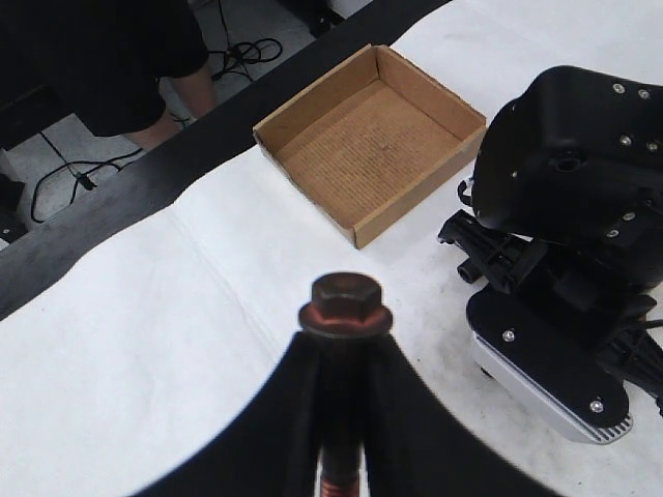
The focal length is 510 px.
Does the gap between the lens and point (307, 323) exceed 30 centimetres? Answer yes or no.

no

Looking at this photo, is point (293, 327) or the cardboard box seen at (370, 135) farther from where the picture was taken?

Out of point (293, 327) and the cardboard box seen at (370, 135), the one further from the camera is the cardboard box seen at (370, 135).

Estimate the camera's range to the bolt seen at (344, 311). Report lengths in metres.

The distance between the lens and the bolt seen at (344, 311) is 0.104 metres.

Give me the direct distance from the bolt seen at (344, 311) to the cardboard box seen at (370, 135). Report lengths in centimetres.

The bolt seen at (344, 311) and the cardboard box seen at (370, 135) are 41.8 centimetres apart.

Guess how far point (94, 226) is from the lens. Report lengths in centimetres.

Point (94, 226) appears at a camera distance of 50.7 centimetres.

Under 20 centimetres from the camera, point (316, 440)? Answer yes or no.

yes

